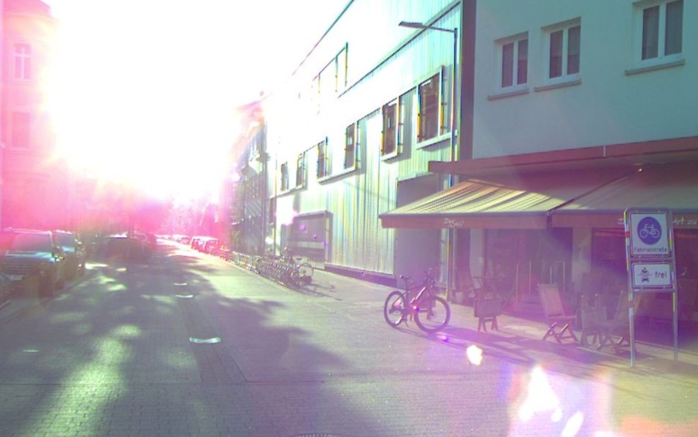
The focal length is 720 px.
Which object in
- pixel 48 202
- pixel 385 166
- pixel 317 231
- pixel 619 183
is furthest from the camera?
pixel 48 202

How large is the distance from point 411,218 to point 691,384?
8.62 metres

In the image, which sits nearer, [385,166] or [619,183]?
[619,183]

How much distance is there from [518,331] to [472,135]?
302 inches

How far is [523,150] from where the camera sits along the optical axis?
18.3 metres

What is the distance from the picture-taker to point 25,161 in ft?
128

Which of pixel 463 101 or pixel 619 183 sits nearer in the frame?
pixel 619 183

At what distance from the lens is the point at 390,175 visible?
85.9 feet

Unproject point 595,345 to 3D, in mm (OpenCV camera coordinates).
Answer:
(3951, 1959, 11579)

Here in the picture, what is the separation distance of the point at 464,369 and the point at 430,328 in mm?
4318

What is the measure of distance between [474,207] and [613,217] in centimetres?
328

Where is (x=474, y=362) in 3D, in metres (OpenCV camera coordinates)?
(1.72, 1.89, 9.85)

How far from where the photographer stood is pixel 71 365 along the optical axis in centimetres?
891

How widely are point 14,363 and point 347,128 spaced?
81.2 ft

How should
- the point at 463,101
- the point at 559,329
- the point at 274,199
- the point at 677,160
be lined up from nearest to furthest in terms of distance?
the point at 559,329, the point at 677,160, the point at 463,101, the point at 274,199

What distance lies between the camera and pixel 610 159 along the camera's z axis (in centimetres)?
1570

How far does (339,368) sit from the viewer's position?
9126 millimetres

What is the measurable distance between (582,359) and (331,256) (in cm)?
2470

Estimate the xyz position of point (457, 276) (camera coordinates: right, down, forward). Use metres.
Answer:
(2.95, 1.53, 19.79)

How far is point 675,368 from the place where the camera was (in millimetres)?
9536

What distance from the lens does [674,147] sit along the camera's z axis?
13641mm

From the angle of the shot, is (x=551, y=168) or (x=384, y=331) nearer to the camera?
(x=384, y=331)

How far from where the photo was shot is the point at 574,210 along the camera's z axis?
12986 millimetres
